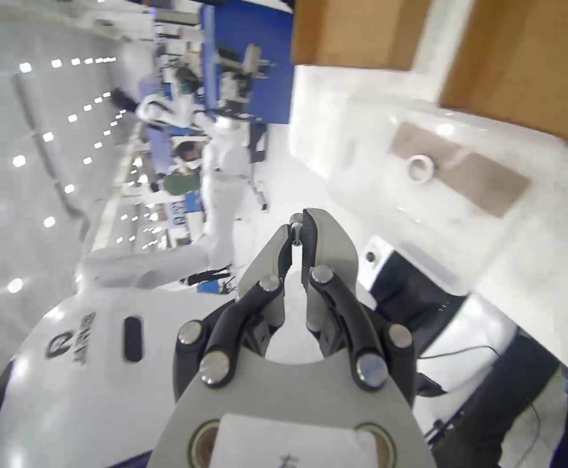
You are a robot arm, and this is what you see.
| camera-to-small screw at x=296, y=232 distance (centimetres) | 12.3 |
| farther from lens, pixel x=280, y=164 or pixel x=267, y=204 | pixel x=267, y=204 |
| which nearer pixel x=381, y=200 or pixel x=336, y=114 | pixel x=381, y=200 |
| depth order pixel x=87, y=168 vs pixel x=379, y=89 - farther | pixel x=87, y=168 |
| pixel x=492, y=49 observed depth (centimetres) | 25.1 |
